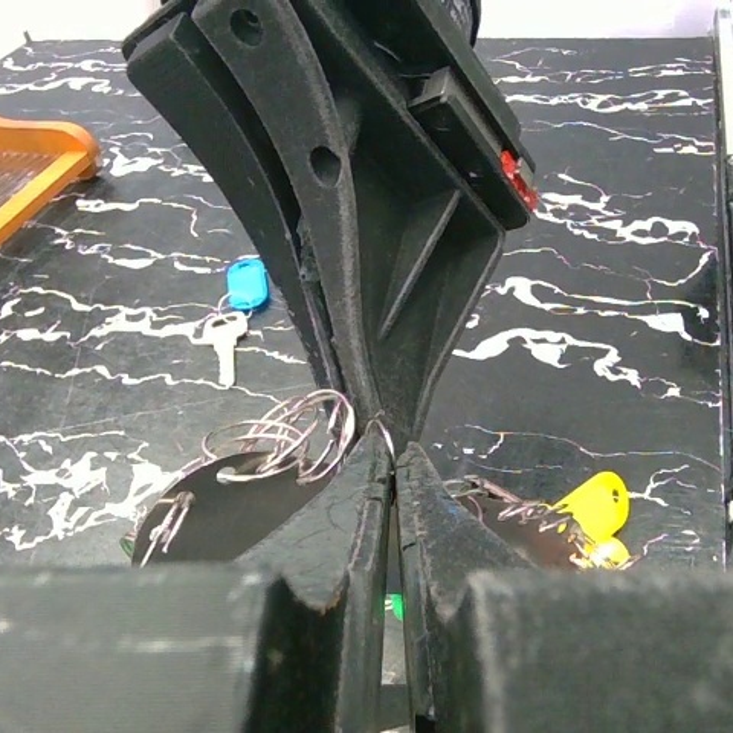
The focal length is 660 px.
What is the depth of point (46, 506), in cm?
29.1
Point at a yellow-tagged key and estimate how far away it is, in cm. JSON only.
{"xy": [597, 503], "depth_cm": 24.2}
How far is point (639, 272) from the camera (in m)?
0.353
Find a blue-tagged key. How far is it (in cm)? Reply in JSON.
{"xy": [246, 298], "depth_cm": 36.7}
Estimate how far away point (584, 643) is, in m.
0.031
